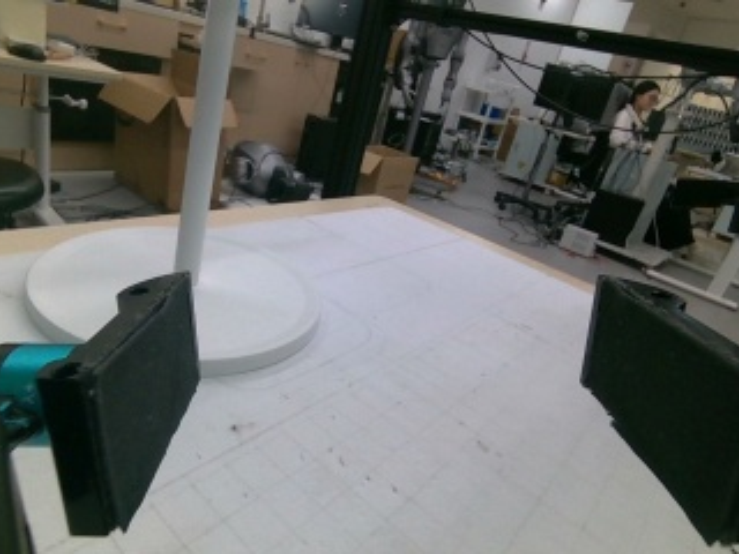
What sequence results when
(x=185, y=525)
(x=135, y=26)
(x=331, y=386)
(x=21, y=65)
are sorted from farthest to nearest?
1. (x=135, y=26)
2. (x=21, y=65)
3. (x=331, y=386)
4. (x=185, y=525)

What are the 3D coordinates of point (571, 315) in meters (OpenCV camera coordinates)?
(0.212, 0.040, 0.540)

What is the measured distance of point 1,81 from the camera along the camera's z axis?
1.875 meters

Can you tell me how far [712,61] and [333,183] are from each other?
990 millimetres

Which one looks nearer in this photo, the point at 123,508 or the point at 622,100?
the point at 123,508

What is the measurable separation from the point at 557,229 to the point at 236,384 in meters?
3.427

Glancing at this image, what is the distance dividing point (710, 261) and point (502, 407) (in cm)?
404.6

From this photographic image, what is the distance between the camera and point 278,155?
8.899 feet

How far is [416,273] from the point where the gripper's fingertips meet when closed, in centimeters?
42.4

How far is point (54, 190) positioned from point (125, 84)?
1.891 feet

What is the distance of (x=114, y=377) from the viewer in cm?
6.1

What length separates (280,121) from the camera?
327.3cm

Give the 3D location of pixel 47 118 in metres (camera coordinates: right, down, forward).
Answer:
(-1.150, -0.565, 1.715)

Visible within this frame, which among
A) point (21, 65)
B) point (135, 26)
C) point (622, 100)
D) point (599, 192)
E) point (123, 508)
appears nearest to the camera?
point (123, 508)

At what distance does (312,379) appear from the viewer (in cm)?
32.2

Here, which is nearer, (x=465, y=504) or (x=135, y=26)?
(x=465, y=504)

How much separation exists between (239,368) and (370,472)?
104 mm

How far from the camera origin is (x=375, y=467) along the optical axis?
0.266 metres

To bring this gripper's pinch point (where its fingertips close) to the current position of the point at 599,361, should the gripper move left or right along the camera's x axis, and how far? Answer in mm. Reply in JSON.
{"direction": "right", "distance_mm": 41}

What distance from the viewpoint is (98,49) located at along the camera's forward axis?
87.53 inches

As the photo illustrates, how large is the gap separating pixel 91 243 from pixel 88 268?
47 mm

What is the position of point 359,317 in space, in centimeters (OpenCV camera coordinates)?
(-0.9, 3.3, 41.4)

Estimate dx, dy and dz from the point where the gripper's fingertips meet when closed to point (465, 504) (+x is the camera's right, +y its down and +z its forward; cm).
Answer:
(4.5, 10.9, 14.5)

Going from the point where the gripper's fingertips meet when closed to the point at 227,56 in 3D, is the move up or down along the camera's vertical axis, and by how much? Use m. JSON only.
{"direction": "up", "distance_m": 0.150}

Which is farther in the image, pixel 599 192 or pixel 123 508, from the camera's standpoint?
pixel 599 192

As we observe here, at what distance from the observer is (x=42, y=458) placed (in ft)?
0.715

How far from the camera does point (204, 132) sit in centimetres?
32.9
